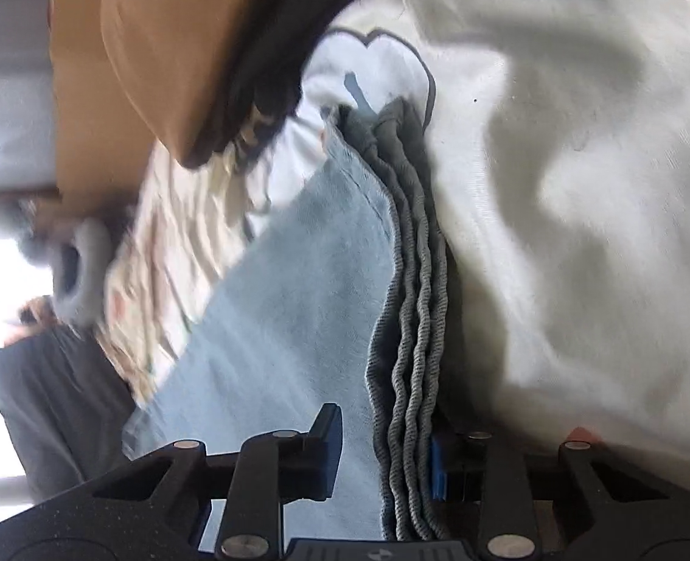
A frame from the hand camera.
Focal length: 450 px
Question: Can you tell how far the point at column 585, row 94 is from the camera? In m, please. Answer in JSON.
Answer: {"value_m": 0.096}

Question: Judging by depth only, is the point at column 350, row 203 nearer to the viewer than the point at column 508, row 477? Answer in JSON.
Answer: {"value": false}

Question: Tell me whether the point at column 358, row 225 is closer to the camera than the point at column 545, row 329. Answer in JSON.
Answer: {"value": false}

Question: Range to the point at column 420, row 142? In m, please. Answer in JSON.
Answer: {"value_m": 0.163}

